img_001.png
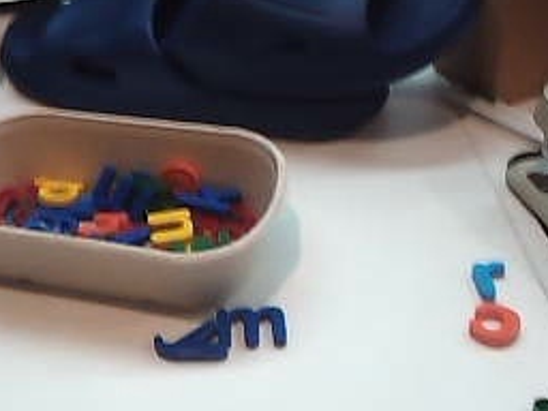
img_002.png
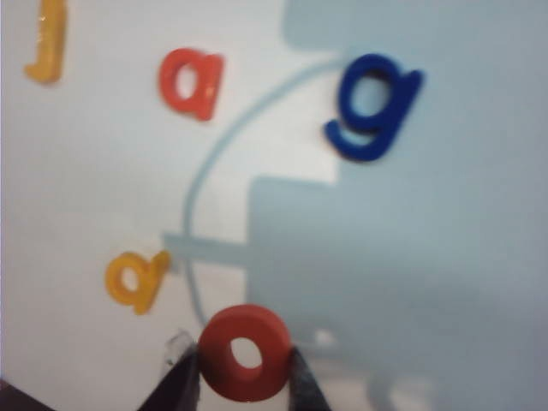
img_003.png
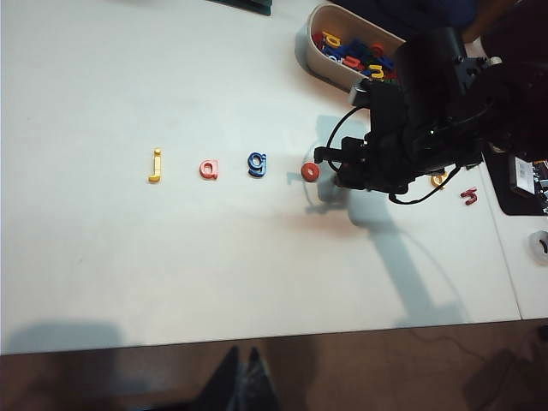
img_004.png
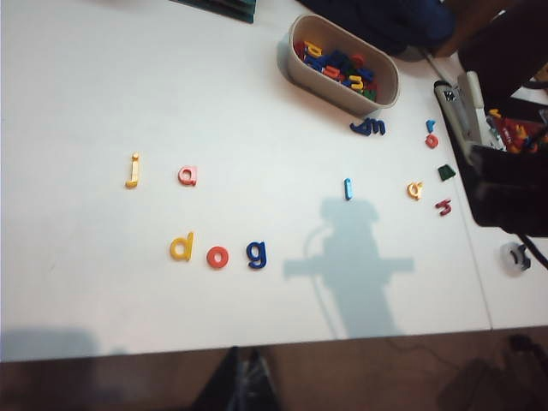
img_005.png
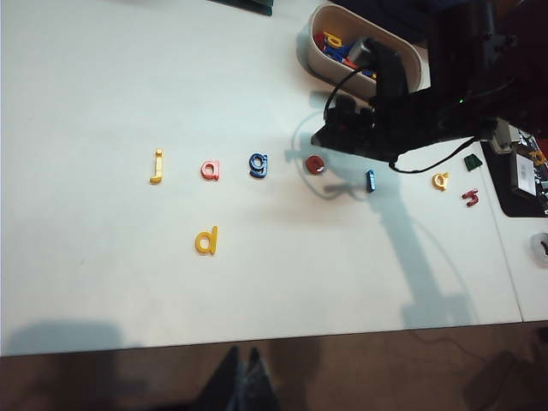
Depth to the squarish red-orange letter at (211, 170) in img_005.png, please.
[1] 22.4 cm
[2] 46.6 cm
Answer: 2
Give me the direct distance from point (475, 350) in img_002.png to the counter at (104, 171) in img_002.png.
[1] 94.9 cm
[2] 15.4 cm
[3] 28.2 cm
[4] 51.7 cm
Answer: 2
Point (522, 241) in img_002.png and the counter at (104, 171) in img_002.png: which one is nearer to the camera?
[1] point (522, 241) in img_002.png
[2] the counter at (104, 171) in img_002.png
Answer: 1
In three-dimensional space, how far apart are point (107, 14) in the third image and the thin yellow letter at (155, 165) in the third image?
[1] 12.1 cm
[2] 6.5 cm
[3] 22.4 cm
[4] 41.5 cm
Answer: 3
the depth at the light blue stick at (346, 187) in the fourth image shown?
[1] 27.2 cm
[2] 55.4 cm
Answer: 2
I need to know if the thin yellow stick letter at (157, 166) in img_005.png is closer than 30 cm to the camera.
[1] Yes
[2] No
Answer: 2
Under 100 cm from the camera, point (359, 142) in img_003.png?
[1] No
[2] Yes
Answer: 2
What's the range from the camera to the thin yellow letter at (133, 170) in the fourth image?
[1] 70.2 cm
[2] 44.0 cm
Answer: 2
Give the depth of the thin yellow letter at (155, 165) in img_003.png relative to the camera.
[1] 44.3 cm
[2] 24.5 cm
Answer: 1
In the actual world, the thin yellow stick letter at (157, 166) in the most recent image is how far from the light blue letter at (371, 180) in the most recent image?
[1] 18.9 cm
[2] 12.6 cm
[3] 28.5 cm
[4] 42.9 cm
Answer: 3
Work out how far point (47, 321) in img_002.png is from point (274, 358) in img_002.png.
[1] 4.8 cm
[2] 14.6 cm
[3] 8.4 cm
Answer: 2
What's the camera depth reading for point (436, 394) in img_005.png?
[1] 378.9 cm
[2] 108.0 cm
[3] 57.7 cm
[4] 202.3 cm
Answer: 2
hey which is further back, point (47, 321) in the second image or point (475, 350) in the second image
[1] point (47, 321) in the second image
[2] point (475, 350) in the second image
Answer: 1
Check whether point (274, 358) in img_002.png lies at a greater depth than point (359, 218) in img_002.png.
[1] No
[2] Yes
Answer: 1
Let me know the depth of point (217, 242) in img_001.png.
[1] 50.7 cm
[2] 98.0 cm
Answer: 1
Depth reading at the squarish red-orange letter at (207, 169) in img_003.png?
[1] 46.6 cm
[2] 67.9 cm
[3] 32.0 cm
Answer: 1
